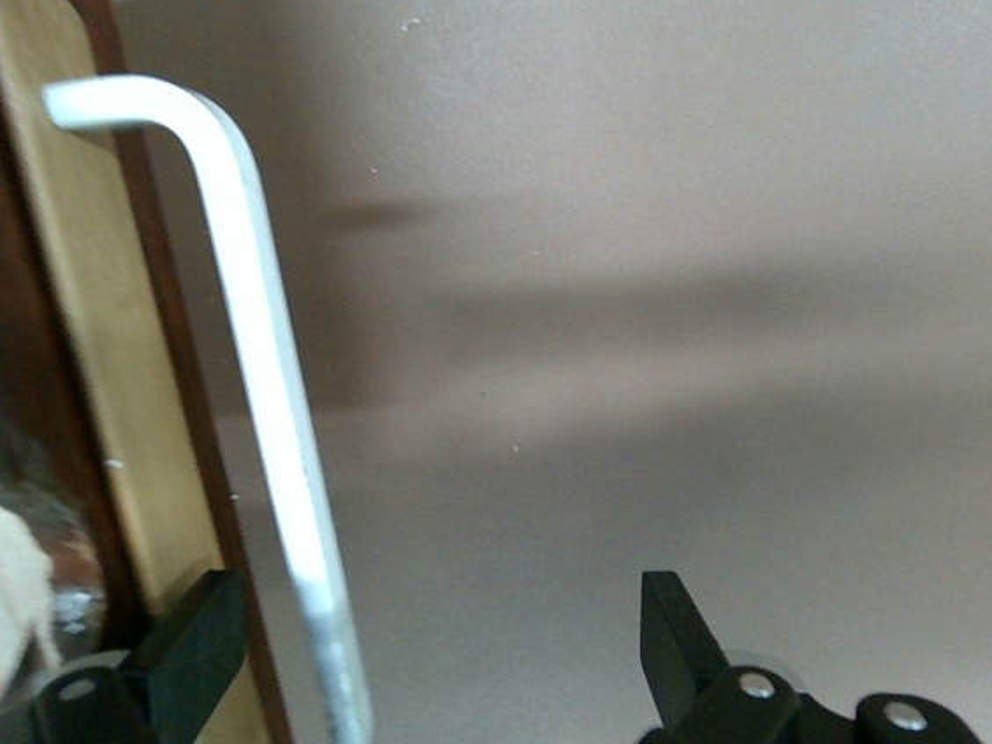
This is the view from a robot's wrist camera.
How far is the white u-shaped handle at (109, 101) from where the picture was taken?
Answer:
5.0in
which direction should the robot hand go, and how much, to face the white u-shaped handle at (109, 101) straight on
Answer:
left by 2.3in; up by 4.2in
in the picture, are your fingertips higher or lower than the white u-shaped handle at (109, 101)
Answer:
lower
